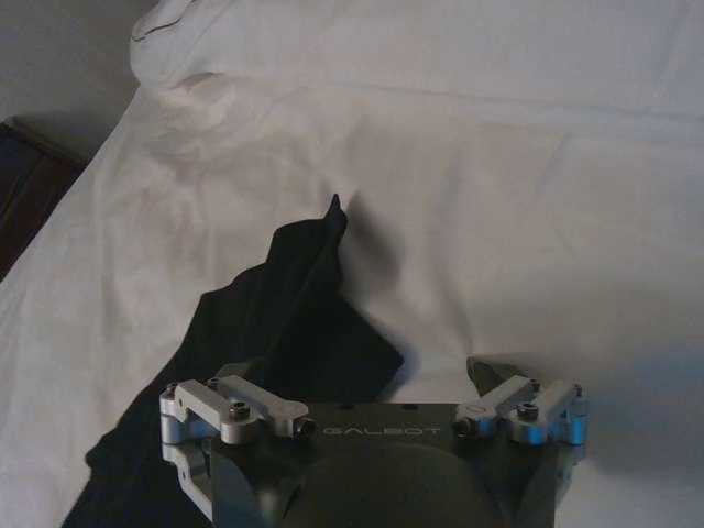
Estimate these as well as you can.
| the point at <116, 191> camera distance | 71.6 centimeters |
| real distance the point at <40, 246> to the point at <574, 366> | 132.1 centimeters |
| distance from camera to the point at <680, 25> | 15.6 centimeters |
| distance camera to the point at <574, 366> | 16.9 centimeters |
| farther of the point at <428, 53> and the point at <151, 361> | The point at <151, 361> |
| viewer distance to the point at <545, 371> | 17.6 centimeters |
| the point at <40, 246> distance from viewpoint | 113.5 centimeters |
